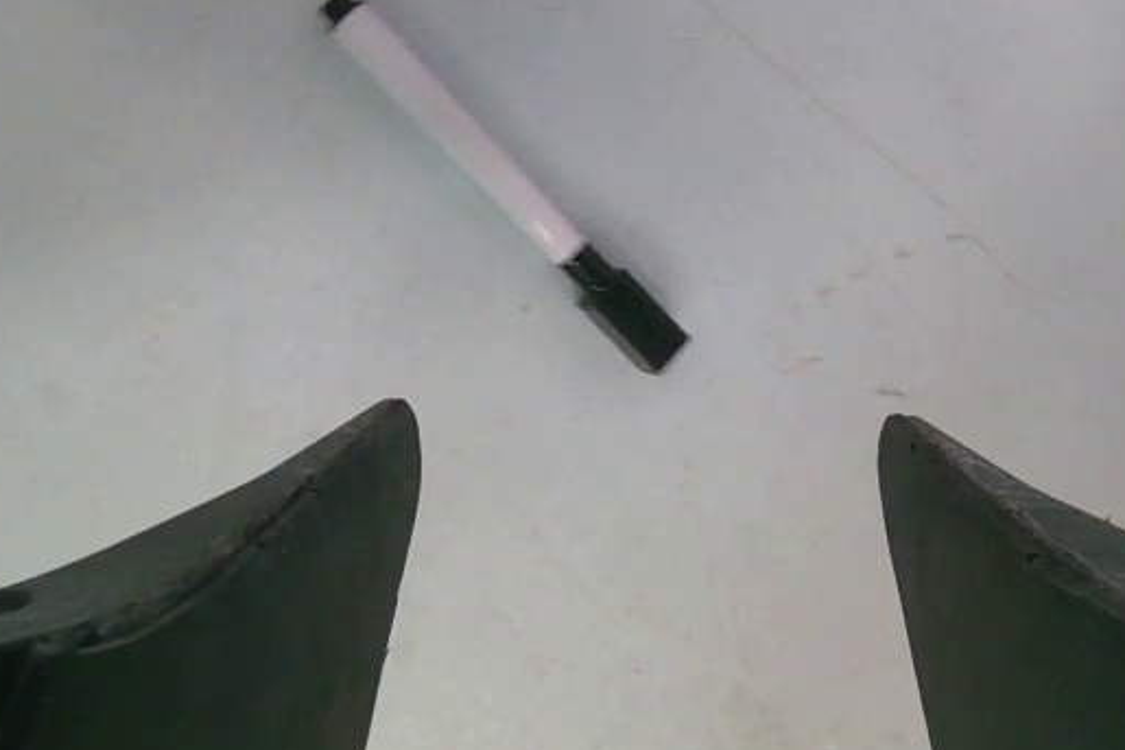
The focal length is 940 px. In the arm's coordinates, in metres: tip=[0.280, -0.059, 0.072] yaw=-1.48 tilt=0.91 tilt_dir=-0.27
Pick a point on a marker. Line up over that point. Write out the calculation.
Marker: pixel (619, 305)
Where the gripper would land: (521, 394)
Error right in the picture ≈ 0.019 m
Error up in the picture ≈ 0.019 m
Picture right, in the arm's axes = (cos(yaw), sin(yaw)) = (cos(-1.48), sin(-1.48)) = (0.091, -0.996)
Picture up, in the arm's axes = (-sin(yaw), cos(yaw)) = (0.996, 0.091)
Move = error right · picture right + error up · picture up = 0.019 · (0.091, -0.996) + 0.019 · (0.996, 0.091) = (0.021, -0.017) m
Goal = tip + move = (0.280, -0.059) + (0.021, -0.017) = (0.301, -0.076) m
Distance to move = √(0.021² + (-0.017)²) = 0.027 m
Lined up before the move (within 0.02 m)? 0.027 ≥ 0.02, so no
